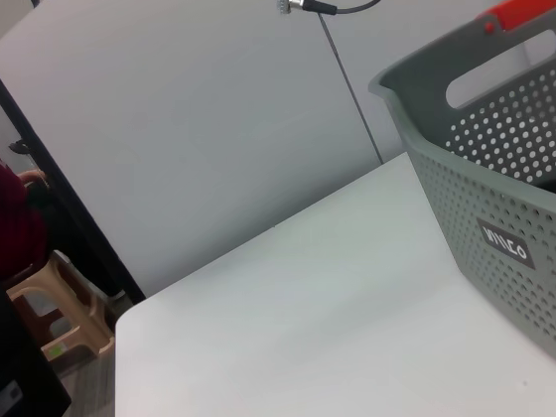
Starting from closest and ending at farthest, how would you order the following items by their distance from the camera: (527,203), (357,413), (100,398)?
(527,203), (357,413), (100,398)

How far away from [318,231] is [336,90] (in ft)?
0.642

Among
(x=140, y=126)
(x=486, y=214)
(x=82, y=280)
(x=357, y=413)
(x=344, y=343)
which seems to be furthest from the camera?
(x=82, y=280)

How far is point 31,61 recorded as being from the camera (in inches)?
28.49

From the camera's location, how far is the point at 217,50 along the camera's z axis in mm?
754

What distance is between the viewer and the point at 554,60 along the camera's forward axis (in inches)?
20.71

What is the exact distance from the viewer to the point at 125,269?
0.840 metres

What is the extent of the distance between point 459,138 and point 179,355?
36.0 centimetres

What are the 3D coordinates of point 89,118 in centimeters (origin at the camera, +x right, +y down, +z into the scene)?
(-23.5, -11.2, 75.8)

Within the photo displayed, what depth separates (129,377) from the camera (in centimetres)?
64.7

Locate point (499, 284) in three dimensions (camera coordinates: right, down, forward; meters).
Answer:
(0.155, 0.053, 0.422)

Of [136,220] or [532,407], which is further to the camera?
[136,220]

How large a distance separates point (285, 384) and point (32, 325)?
208.5 centimetres

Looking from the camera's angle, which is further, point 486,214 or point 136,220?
point 136,220

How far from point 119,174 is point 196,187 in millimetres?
100

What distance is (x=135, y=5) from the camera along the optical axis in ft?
2.358

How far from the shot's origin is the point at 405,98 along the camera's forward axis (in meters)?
0.498

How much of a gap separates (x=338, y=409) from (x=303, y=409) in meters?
0.032

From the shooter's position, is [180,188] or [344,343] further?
[180,188]

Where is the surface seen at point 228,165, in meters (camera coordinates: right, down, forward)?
(-0.066, -0.058, 0.810)

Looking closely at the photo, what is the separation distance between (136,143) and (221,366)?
0.332 metres

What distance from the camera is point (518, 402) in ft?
1.288

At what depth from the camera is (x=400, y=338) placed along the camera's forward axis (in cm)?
50.0
